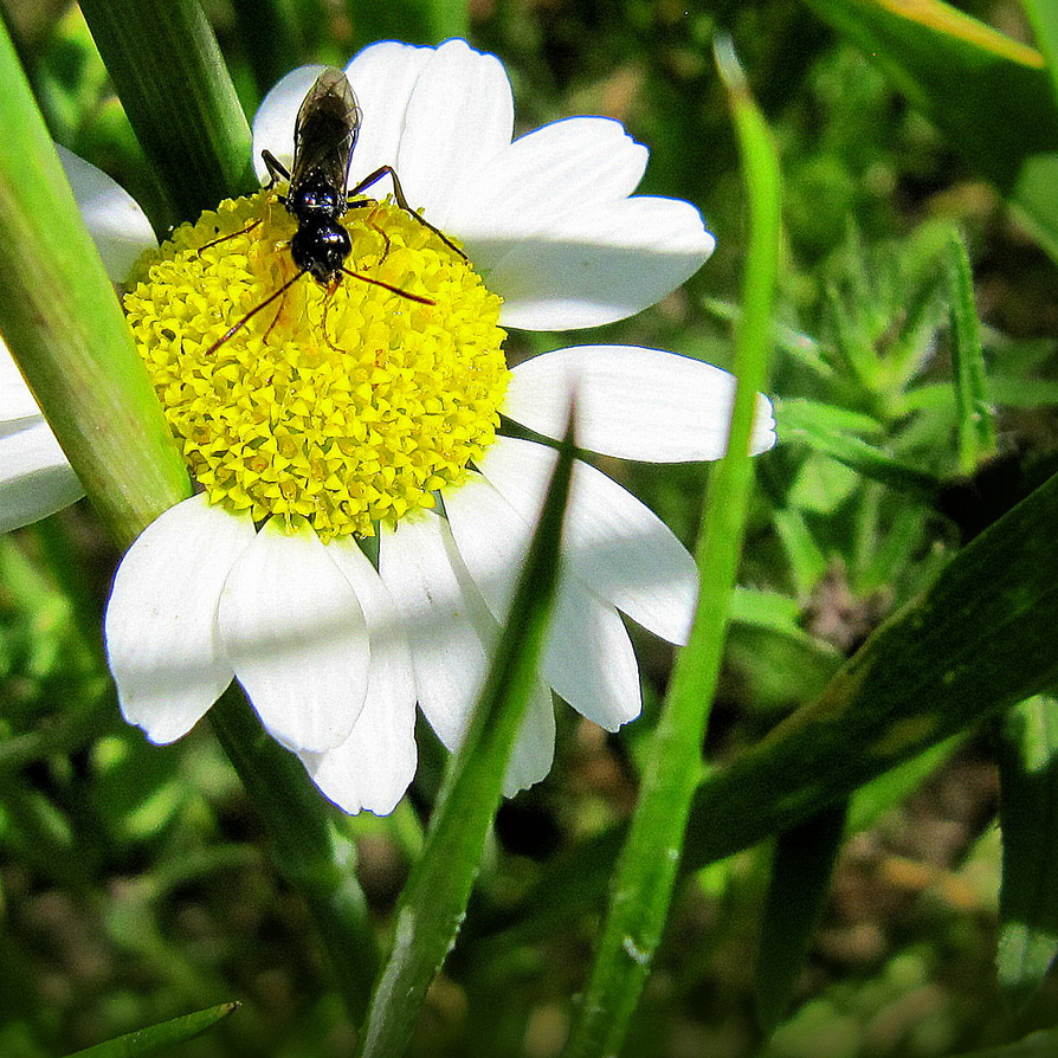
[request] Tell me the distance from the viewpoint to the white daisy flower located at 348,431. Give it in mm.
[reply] 47 millimetres.
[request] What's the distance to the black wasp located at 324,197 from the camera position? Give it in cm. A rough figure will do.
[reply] 6 centimetres.
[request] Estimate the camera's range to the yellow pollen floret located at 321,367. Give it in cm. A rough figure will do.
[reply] 5 centimetres.
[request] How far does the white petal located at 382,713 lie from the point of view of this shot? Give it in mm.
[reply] 46 millimetres.
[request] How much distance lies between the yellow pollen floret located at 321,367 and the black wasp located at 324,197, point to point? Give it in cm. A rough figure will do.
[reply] 1 centimetre.
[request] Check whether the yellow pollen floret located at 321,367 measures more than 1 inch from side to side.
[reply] No.
